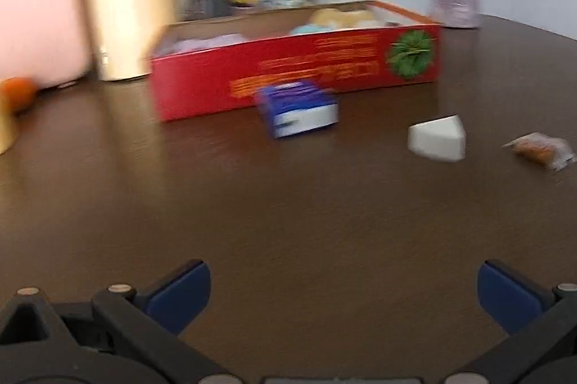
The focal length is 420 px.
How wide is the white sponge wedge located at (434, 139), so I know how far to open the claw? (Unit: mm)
Approximately 32 mm.
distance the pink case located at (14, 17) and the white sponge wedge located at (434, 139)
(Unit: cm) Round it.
It comes to 64 cm.
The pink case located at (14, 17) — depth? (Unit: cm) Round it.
The depth is 48 cm.
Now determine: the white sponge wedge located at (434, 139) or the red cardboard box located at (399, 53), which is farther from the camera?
I'd go with the red cardboard box.
